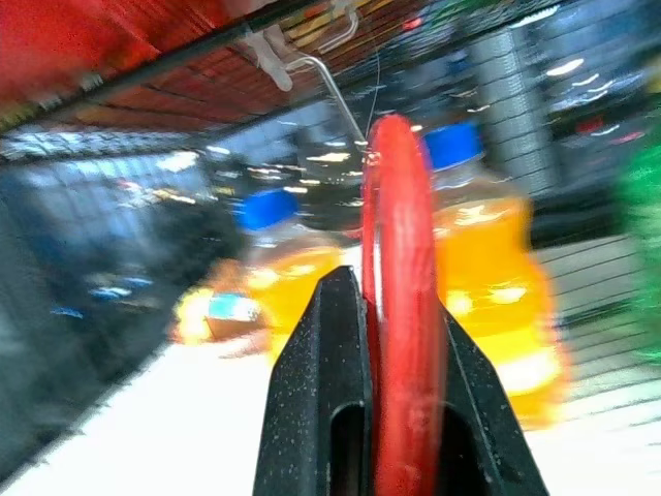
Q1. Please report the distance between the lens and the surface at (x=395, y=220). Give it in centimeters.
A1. Estimated at 6.1 centimeters.

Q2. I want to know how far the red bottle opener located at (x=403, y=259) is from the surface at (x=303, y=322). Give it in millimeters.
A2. It's about 26 millimeters.

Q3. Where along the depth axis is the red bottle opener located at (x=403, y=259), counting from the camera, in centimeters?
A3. I'd estimate 6.0 centimeters.

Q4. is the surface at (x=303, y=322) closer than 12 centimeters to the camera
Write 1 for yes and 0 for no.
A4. 1

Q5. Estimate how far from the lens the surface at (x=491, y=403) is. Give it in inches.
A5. Depth: 2.5 inches.

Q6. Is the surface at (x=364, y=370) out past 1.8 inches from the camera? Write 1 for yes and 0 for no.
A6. 1

